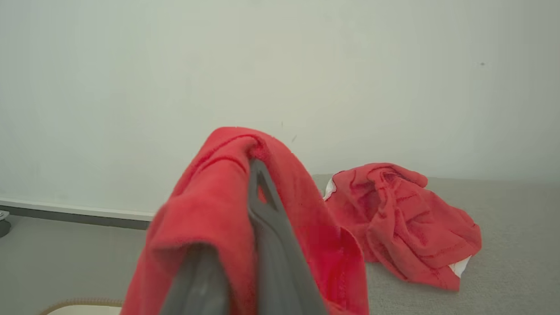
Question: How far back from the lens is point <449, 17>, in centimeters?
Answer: Maybe 56.5 centimeters.

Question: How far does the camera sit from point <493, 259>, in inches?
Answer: 14.3 inches.

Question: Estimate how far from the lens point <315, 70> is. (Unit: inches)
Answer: 24.5 inches.

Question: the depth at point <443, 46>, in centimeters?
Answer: 59.0 centimeters, roughly.

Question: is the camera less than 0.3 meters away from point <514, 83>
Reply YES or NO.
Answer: NO.

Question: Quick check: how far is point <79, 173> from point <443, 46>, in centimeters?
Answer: 99.5 centimeters or so.

